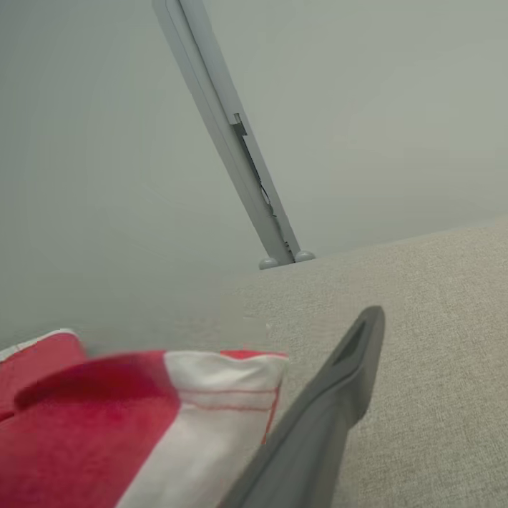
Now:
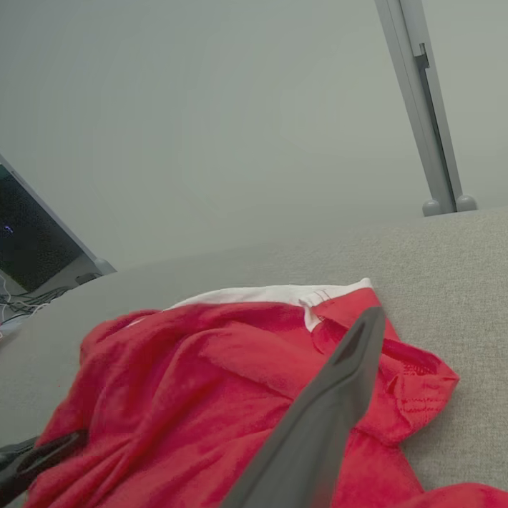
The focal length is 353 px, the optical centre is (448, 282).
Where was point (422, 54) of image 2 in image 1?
[237, 122]
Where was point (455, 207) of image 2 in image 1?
[294, 261]
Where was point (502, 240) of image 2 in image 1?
[300, 287]
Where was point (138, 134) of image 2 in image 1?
out of view
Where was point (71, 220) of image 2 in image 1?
out of view
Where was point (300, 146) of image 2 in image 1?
[106, 212]
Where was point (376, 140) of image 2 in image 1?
[198, 203]
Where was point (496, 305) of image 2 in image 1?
[276, 345]
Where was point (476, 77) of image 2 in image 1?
[295, 144]
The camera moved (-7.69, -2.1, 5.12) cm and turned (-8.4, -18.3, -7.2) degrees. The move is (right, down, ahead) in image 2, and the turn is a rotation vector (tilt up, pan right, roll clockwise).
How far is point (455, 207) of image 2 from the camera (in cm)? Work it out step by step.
In image 1: (294, 261)
Lens distortion: small
Corrected for the turn = (294, 261) rotated by (8.4, 18.3, 7.2) degrees = (420, 200)
Disparity in x = 420 - 455 = -35 px
Pixels from centre = 420 - 448 = -28 px
Depth = (focal length * move right - pixels from centre * move ahead) / disparity = (353 * (-7.69) - (-28) * 5.12) / (-35) = (-2714.57 - (-143.36)) / (-35) = -2571.21 / (-35) = 73.5 cm
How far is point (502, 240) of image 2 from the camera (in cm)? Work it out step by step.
In image 1: (300, 287)
Lens distortion: small
Corrected for the turn = (300, 287) rotated by (8.4, 18.3, 7.2) degrees = (423, 226)
Disparity in x = 423 - 502 = -79 px
Pixels from centre = 423 - 448 = -25 px
Depth = (focal length * move right - pixels from centre * move ahead) / disparity = (353 * (-7.69) - (-25) * 5.12) / (-79) = (-2714.57 - (-128)) / (-79) = -2586.57 / (-79) = 32.7 cm
